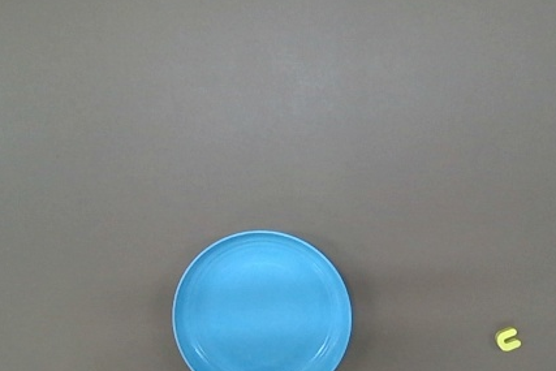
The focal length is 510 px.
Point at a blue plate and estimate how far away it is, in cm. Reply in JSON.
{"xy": [262, 302], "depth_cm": 57.3}
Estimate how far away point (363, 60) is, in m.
0.545
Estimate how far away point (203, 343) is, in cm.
57.8
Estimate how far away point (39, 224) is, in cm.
57.6
